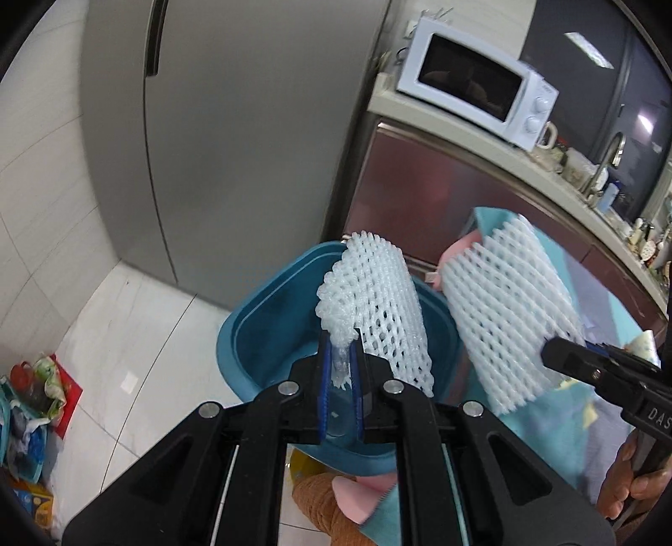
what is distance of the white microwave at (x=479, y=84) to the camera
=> 473 mm
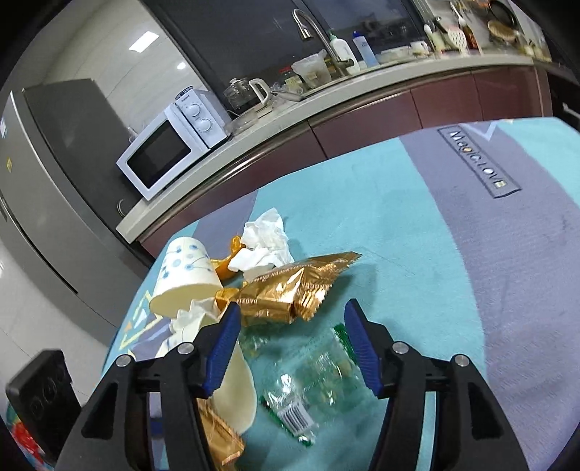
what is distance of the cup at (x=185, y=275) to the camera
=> 199 mm
